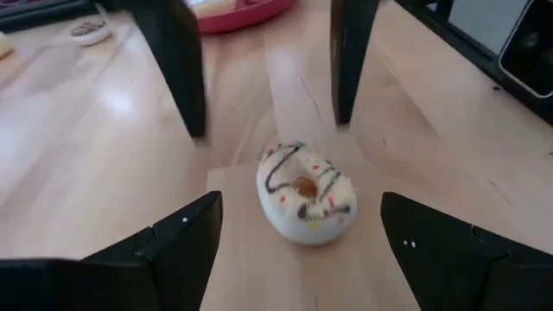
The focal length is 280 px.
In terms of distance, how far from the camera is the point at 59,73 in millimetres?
319

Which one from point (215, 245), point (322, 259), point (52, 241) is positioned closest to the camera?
point (215, 245)

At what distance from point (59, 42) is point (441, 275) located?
0.526 metres

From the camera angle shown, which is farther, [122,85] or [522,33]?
[122,85]

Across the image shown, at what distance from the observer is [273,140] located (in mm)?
178

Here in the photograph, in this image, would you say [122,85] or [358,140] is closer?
[358,140]

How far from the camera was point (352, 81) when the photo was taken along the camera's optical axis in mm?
97

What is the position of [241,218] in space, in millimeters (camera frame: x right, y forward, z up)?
(-19, 141, -30)

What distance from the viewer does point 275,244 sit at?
12.9 centimetres

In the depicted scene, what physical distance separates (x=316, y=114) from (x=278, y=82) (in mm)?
55

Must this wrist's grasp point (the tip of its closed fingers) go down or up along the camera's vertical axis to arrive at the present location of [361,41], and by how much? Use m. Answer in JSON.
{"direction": "up", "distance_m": 0.058}

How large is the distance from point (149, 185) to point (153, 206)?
0.71 inches

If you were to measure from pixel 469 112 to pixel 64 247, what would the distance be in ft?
0.791

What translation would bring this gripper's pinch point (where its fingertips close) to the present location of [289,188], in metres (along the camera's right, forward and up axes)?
(-0.006, 0.005, 0.007)

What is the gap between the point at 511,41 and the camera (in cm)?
16.1

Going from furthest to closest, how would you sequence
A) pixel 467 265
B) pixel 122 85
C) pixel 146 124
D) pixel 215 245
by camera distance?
pixel 122 85 > pixel 146 124 > pixel 215 245 > pixel 467 265

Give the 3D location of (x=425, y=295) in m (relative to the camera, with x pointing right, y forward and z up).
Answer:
(0.043, 0.081, -0.040)

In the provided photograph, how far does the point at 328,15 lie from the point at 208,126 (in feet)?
0.662

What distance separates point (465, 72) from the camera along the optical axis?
0.195m

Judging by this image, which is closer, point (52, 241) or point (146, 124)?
point (52, 241)

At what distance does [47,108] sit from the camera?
0.263 meters

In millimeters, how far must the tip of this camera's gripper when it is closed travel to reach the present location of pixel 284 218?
9

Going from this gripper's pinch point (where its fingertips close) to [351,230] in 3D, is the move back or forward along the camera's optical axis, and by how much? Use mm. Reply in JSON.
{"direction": "forward", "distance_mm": 18}

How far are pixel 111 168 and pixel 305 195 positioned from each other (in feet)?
0.464

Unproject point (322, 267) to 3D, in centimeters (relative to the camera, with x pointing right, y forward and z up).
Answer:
(1.8, 11.8, -4.6)

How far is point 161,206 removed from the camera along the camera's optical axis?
155 mm

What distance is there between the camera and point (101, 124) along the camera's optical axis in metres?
0.225
